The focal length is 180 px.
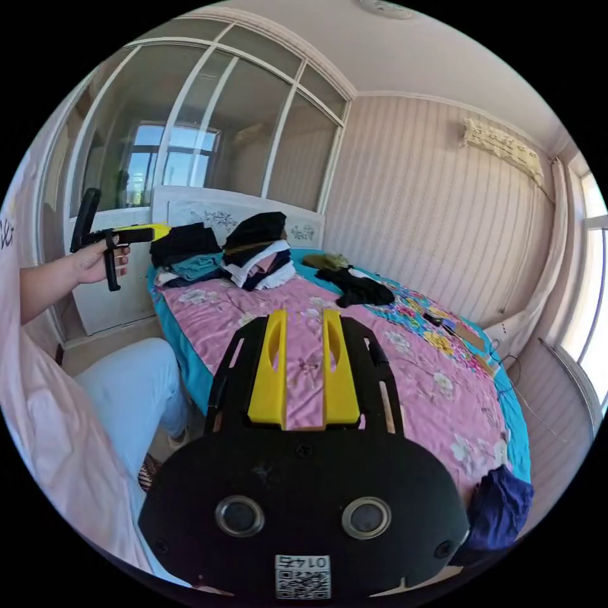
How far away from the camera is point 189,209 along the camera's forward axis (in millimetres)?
863

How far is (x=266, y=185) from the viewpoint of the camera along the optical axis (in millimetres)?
1243

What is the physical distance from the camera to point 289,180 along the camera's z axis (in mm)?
2070

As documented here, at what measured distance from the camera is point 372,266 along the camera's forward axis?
5.773ft

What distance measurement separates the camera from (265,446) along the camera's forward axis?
44mm

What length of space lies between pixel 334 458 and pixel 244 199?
1.47 meters

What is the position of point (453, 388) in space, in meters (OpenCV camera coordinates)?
(0.520, 0.275, 0.457)

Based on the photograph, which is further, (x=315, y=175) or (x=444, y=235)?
(x=315, y=175)

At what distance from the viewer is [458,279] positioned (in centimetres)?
124.0

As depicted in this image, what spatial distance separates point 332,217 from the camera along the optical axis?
189.6 cm

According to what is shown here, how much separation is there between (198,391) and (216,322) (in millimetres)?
222

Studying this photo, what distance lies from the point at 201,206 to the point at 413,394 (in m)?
1.43

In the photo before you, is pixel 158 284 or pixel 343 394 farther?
pixel 158 284

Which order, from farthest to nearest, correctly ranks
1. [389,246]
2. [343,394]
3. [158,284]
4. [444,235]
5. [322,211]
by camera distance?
[322,211], [389,246], [444,235], [158,284], [343,394]

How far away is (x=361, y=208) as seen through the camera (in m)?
1.66

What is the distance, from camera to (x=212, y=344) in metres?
0.43

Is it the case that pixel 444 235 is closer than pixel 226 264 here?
No

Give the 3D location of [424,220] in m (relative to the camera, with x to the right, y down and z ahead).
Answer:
(1.114, -0.837, 1.306)

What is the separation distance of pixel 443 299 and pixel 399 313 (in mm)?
871

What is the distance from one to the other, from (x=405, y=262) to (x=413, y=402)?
1503mm

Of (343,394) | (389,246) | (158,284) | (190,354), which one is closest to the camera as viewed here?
(343,394)

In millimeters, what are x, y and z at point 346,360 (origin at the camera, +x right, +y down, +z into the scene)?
(20, 23, 80)

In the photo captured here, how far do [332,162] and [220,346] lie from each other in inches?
88.12
